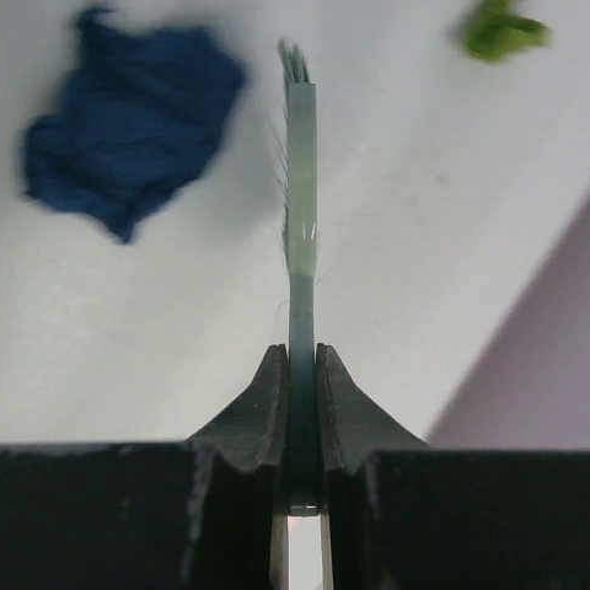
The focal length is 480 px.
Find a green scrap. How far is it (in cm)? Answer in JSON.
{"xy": [497, 33], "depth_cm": 33.5}
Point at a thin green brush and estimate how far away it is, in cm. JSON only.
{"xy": [306, 353], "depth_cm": 12.5}
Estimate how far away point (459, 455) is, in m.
0.034
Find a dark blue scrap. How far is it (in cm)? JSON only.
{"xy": [137, 129], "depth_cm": 25.7}
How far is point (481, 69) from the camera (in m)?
0.362
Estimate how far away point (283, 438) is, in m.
0.080
